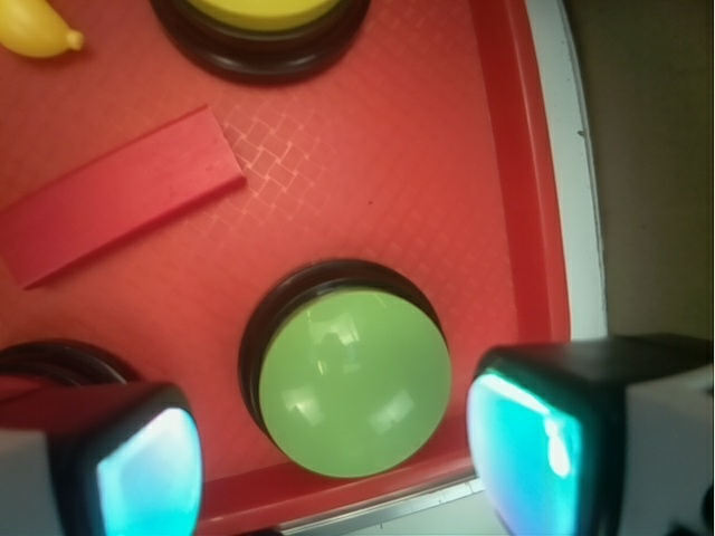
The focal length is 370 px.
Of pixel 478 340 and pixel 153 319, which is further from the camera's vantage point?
pixel 478 340

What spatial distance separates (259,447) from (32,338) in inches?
4.14

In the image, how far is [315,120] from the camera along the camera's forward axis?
15.2 centimetres

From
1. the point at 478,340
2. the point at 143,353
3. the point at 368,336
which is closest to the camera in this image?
the point at 368,336

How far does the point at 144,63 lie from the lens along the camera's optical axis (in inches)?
5.38

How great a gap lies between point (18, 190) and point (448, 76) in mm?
184

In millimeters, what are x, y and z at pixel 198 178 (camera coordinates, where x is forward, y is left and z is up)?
(132, 51, 34)

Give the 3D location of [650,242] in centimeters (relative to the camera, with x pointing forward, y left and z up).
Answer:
(16.6, -15.0, 1.5)

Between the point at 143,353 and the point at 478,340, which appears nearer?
the point at 143,353

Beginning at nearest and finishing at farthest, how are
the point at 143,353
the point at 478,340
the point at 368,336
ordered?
1. the point at 368,336
2. the point at 143,353
3. the point at 478,340

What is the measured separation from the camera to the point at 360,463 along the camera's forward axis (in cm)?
13.2

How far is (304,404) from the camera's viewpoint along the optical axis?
0.411ft

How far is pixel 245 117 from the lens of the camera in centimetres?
14.6

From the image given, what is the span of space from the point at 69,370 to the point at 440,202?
0.545ft

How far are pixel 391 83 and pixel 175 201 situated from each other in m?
0.102

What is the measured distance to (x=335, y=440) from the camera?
0.423 ft

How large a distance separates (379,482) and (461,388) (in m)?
0.059

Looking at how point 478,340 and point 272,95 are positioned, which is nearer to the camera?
point 272,95

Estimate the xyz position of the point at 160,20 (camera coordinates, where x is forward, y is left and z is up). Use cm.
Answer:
(12.8, 6.7, 9.4)

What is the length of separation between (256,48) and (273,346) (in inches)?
4.20

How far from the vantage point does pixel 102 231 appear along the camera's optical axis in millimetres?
128

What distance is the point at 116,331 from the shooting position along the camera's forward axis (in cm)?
14.6

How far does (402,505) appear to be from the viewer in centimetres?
17.9
